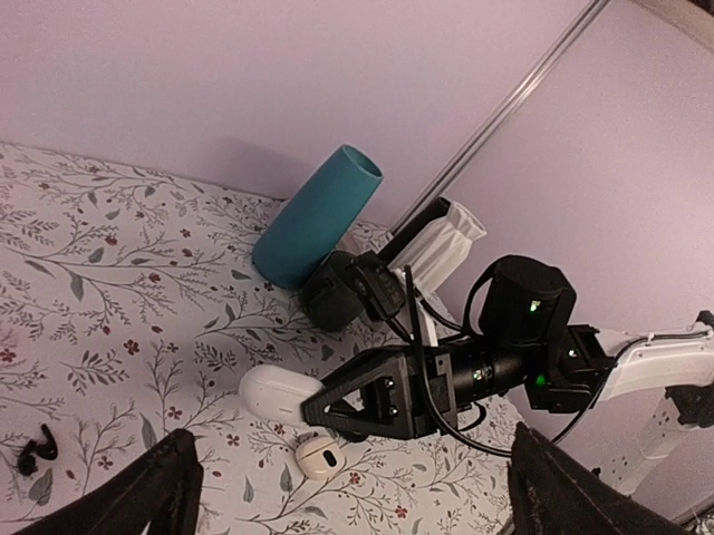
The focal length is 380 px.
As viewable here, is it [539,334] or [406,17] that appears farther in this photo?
[406,17]

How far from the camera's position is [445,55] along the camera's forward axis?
663 mm

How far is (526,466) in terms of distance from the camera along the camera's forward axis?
81 millimetres

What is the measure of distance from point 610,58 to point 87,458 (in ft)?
3.782

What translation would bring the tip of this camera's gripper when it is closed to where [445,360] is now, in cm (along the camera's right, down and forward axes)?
(6.4, 1.6, 15.9)

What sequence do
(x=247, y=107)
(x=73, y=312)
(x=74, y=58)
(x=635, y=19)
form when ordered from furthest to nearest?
(x=635, y=19) → (x=247, y=107) → (x=74, y=58) → (x=73, y=312)

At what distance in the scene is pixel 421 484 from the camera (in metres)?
0.430

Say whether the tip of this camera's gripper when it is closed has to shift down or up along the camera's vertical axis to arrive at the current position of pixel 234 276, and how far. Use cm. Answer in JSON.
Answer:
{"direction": "up", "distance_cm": 3.1}

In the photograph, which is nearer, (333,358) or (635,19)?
(333,358)

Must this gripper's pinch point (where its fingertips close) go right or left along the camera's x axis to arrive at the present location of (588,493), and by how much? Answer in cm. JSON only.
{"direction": "right", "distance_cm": 4.7}

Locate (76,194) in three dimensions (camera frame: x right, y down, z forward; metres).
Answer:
(-0.362, -0.088, 0.402)

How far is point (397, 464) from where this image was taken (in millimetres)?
435

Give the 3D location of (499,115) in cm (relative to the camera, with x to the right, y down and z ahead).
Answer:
(36.7, -37.0, 86.4)

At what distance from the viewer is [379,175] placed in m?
0.499

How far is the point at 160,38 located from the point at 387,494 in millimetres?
644

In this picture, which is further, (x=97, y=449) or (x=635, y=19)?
(x=635, y=19)

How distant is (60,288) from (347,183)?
0.353 meters

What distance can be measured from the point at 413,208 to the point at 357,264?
2.464 ft

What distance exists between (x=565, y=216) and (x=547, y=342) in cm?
59.4

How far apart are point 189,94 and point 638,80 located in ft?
3.052

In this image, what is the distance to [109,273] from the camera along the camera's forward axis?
36.7 cm

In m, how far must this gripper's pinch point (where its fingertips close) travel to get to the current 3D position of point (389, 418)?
0.178

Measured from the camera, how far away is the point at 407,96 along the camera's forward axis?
0.708 metres

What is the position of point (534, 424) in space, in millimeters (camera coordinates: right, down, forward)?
(417, 372, 753)

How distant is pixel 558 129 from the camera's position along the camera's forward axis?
78.0 cm

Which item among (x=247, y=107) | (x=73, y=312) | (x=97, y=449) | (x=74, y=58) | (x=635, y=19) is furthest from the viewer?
(x=635, y=19)

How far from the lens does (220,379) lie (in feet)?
1.224
